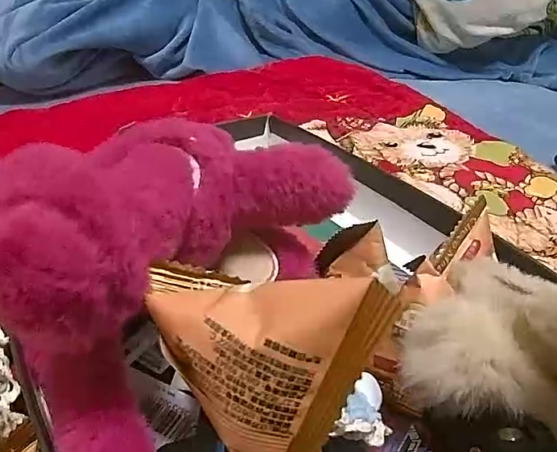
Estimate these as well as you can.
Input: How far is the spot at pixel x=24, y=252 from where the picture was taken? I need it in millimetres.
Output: 83
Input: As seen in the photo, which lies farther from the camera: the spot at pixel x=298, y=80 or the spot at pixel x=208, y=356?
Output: spot at pixel x=298, y=80
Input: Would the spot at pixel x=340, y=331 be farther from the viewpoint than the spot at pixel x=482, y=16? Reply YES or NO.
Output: NO
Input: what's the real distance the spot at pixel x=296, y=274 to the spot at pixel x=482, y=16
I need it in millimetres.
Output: 727
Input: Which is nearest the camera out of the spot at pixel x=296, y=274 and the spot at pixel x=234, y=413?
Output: spot at pixel x=234, y=413
